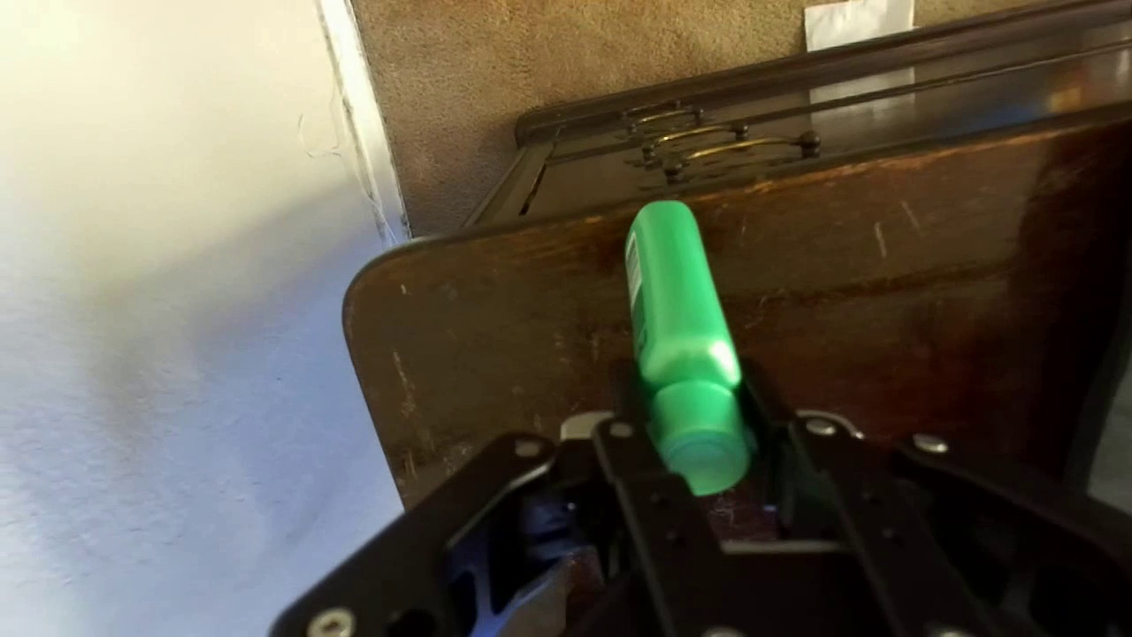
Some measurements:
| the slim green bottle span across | 2.4 centimeters |
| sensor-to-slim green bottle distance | 17.2 centimeters |
